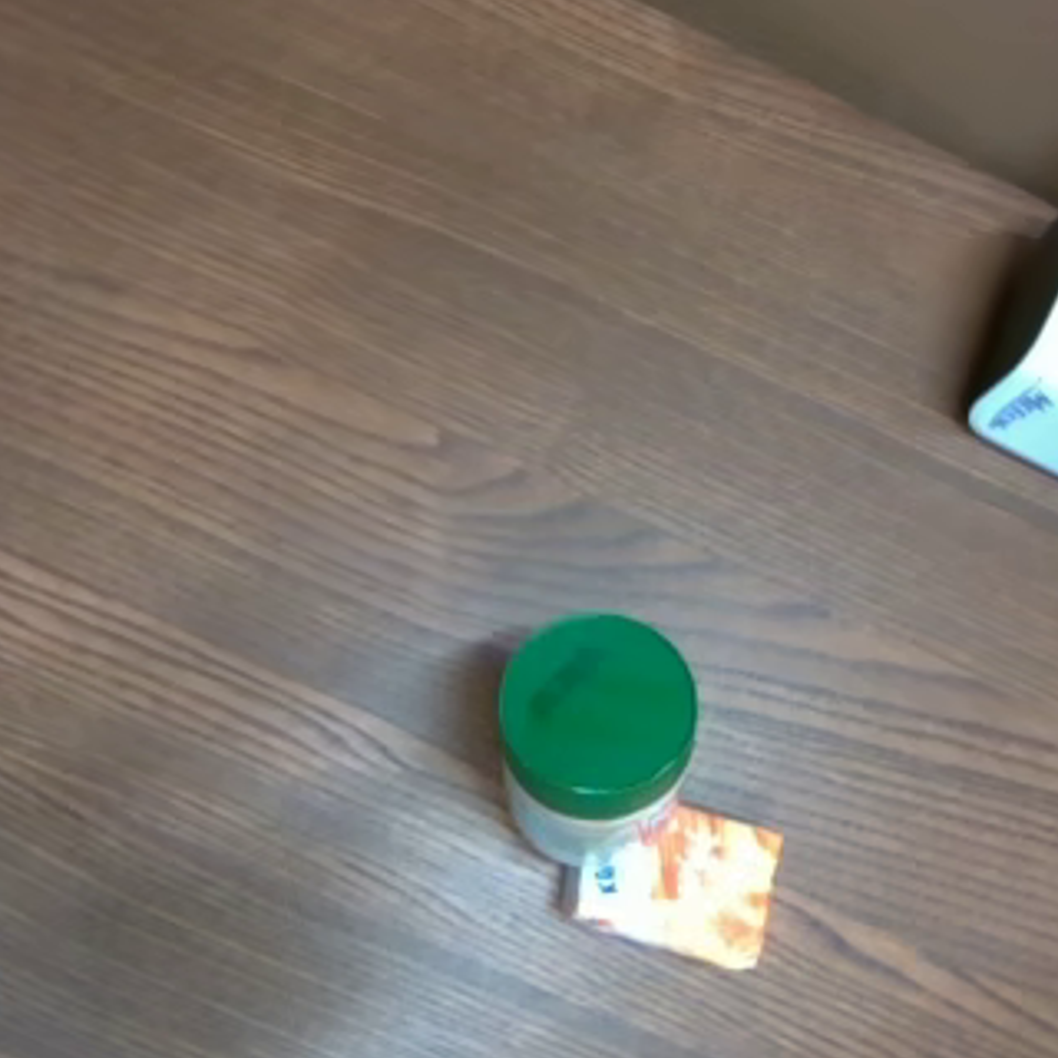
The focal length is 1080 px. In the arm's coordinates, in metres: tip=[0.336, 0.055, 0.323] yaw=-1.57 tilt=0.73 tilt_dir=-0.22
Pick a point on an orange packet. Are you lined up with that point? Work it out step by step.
Orange packet: pixel (672, 894)
Where the gripper would land if lowered vertically: (322, 872)
Gap right in the image ~ 0.130 m
Gap up in the image ~ -0.007 m
Image right, in the arm's axes = (cos(yaw), sin(yaw)) = (cos(-1.57), sin(-1.57)) = (0.001, -1.000)
Image up, in the arm's axes = (-sin(yaw), cos(yaw)) = (1.000, 0.001)
Move = gap right * image right + gap up * image up = 0.130 * (0.001, -1.000) + (-0.007) * (1.000, 0.001) = (-0.007, -0.130) m
Target = tip + move = (0.336, 0.055) + (-0.007, -0.130) = (0.329, -0.075) m
Length of the move = sqrt((-0.007)**2 + (-0.130)**2) = 0.130 m
Lined up (within 0.02 m)? 0.130 >= 0.02, so no
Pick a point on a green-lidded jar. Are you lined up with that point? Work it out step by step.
Green-lidded jar: pixel (600, 689)
Where the gripper would land if lowered vertically: (322, 872)
Gap right in the image ~ 0.084 m
Gap up in the image ~ 0.061 m
Image right, in the arm's axes = (cos(yaw), sin(yaw)) = (cos(-1.57), sin(-1.57)) = (0.001, -1.000)
Image up, in the arm's axes = (-sin(yaw), cos(yaw)) = (1.000, 0.001)
Move = gap right * image right + gap up * image up = 0.084 * (0.001, -1.000) + 0.061 * (1.000, 0.001) = (0.061, -0.084) m
Target = tip + move = (0.336, 0.055) + (0.061, -0.084) = (0.397, -0.029) m
Length of the move = sqrt(0.061**2 + (-0.084)**2) = 0.104 m
Lined up (within 0.02 m)? 0.104 >= 0.02, so no
